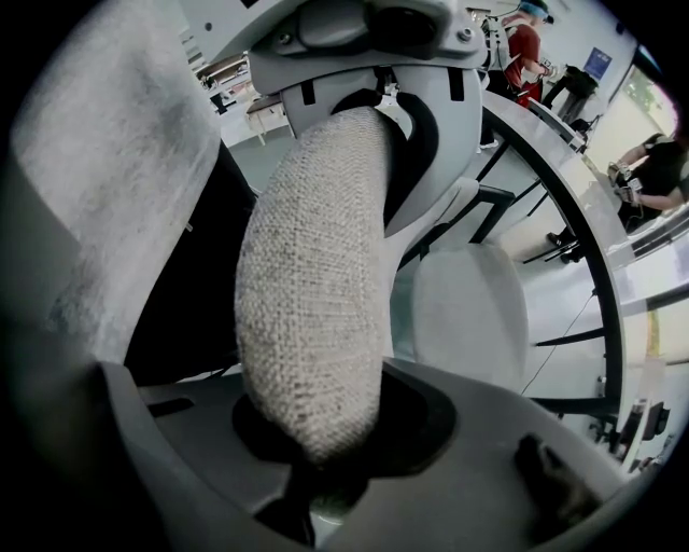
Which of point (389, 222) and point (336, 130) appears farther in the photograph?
point (389, 222)

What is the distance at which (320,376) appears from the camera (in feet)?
0.174

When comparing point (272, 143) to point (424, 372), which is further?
point (272, 143)

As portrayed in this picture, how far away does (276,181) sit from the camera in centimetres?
6.3

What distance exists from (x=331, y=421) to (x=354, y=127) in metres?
0.146

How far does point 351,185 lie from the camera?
2.85 inches

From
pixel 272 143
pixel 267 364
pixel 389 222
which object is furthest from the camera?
pixel 272 143

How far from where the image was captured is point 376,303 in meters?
0.073

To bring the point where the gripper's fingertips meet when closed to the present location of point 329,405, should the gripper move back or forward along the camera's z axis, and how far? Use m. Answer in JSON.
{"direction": "back", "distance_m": 0.055}

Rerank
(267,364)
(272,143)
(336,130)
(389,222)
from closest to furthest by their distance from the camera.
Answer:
(267,364) < (336,130) < (389,222) < (272,143)

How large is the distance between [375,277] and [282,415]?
0.228 ft

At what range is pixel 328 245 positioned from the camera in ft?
0.210

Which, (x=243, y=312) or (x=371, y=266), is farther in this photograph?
(x=371, y=266)

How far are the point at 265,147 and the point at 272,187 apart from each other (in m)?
2.151

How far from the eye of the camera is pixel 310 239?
0.200 feet

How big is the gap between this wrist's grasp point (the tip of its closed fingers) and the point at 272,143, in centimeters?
218.1

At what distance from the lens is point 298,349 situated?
0.053m

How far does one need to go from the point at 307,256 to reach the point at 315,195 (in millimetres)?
27

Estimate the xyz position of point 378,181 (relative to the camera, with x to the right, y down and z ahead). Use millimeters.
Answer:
(18, -55, 86)

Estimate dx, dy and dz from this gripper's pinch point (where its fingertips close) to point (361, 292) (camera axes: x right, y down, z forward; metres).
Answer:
(0.013, -0.046, -0.037)

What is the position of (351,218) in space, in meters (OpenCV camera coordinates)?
(0.002, -0.026, 0.071)

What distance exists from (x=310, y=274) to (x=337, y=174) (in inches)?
1.93

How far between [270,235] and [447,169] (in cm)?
9.1

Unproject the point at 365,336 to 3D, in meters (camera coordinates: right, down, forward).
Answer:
(0.008, 0.026, 0.067)

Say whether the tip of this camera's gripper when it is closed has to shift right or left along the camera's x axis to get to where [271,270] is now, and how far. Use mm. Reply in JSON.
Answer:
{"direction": "left", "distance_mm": 21}

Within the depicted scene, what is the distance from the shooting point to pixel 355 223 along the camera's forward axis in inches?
2.83

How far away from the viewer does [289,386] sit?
49mm
